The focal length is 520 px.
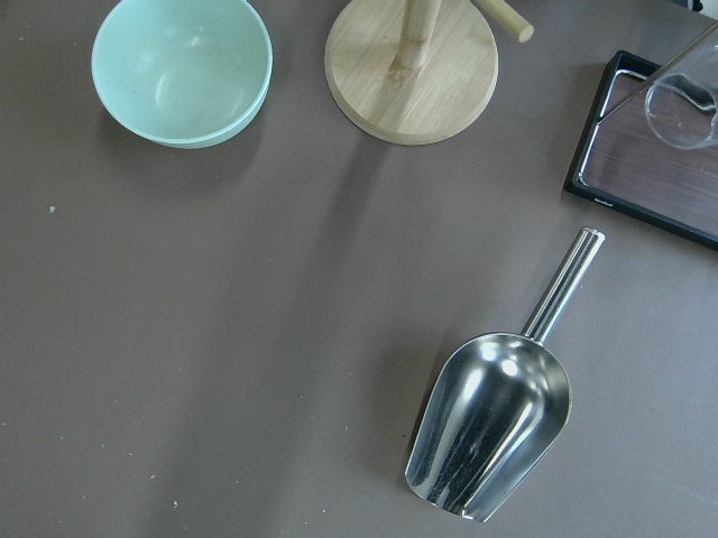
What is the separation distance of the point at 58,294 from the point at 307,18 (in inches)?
12.34

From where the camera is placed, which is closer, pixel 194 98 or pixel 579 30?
pixel 194 98

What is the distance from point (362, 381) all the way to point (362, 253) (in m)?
0.103

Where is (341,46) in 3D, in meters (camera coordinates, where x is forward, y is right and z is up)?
(0.443, -0.016, 0.189)

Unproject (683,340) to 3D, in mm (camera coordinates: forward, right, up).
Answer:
(425, 265, -60)

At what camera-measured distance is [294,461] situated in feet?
1.320

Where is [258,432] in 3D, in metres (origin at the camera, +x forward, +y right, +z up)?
(0.405, -0.079, -0.129)

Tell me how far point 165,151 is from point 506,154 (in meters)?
0.289

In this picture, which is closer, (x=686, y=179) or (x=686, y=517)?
(x=686, y=517)

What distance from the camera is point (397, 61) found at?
0.439 m

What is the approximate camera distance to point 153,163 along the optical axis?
434 mm

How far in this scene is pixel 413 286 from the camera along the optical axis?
1.395ft

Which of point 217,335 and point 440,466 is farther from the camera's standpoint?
point 217,335

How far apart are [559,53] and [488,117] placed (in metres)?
0.090

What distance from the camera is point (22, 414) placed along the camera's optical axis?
40.1cm

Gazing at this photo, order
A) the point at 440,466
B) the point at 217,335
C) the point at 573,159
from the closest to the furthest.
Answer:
the point at 440,466 < the point at 217,335 < the point at 573,159

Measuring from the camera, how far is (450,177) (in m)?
0.440

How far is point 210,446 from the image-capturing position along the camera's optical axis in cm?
40.2

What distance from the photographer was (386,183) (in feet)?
1.435

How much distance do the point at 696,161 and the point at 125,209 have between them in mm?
481

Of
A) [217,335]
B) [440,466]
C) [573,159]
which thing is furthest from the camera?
[573,159]

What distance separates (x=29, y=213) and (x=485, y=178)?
37.8cm

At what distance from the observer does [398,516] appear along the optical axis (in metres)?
0.398
